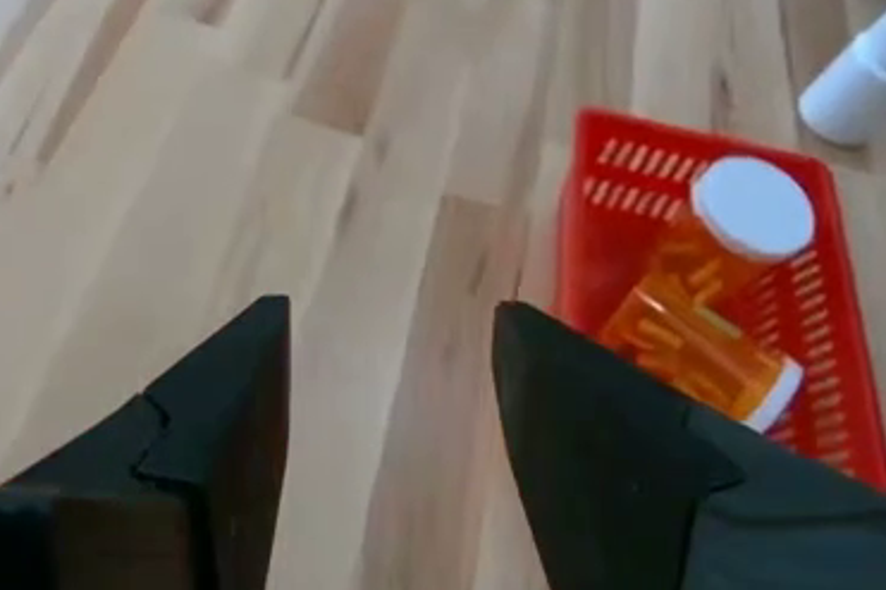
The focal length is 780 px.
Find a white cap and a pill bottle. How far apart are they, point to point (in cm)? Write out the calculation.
White cap: at (753, 211), depth ~ 30.0 cm
Pill bottle: at (679, 342), depth ~ 30.3 cm
Gap across the image ~ 5.9 cm
Depth gap = 30.3 - 30.0 = 0.3 cm
Straight-line distance = sqrt(gap across the image**2 + depth gap**2) = sqrt(5.9**2 + 0.3**2) = 5.9 cm
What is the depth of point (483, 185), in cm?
37.6
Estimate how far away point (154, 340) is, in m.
0.32
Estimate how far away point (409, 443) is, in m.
0.31
